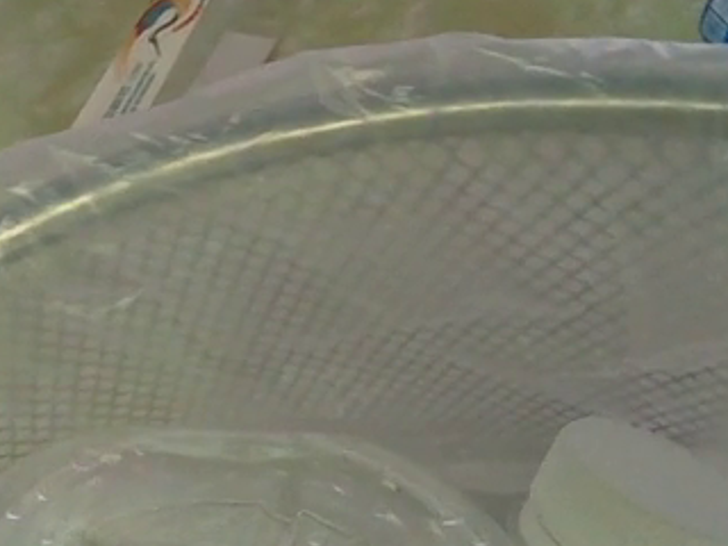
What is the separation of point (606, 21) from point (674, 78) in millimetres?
384

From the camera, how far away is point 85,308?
0.393ft

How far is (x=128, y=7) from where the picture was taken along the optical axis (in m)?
0.572

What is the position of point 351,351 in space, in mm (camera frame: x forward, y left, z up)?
(134, 2, -12)

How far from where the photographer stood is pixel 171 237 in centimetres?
11.4

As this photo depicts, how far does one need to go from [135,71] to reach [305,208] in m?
0.359

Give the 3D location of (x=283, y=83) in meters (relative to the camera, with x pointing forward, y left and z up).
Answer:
(0.107, 0.010, 0.023)

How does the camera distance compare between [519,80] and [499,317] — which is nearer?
[519,80]

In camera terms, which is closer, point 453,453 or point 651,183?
point 651,183

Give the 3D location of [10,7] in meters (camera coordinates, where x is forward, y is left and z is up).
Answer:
(0.614, 0.255, 0.192)

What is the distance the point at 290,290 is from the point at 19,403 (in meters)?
0.045

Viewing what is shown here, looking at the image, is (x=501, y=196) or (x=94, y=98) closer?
(x=501, y=196)

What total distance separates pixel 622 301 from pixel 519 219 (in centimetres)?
1.8

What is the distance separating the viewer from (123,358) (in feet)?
0.423

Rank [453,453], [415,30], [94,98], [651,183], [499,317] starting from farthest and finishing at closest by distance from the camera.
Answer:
[415,30] → [94,98] → [453,453] → [499,317] → [651,183]

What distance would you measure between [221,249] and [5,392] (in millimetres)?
41

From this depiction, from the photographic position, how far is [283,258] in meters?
0.119

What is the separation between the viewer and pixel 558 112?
0.329 feet

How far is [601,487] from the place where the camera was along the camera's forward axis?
0.137 meters

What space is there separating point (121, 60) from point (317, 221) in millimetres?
372

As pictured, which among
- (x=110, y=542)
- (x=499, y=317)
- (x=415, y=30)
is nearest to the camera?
(x=110, y=542)

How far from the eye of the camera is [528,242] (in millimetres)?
114

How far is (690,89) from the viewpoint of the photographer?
0.307ft
